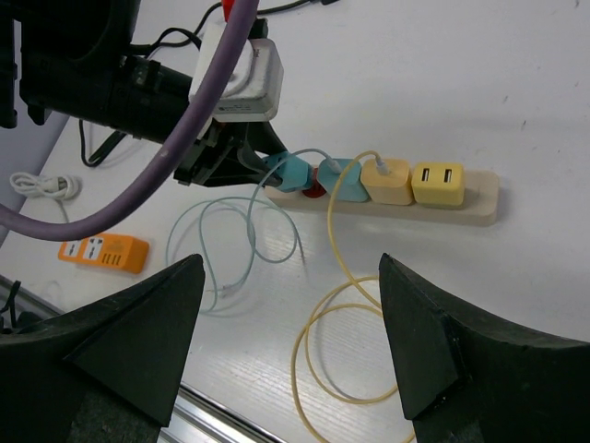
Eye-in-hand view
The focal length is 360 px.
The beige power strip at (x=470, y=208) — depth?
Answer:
Close to 328 millimetres.
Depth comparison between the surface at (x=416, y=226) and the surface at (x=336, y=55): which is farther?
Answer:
The surface at (x=336, y=55) is the farther one.
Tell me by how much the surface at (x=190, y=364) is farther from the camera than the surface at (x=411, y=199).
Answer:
93 millimetres.
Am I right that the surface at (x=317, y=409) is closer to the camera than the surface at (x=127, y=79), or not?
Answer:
No.
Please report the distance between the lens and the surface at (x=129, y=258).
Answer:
Roughly 499 millimetres from the viewpoint.
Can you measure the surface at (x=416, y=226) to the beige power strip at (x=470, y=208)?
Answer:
My estimate is 61 millimetres.
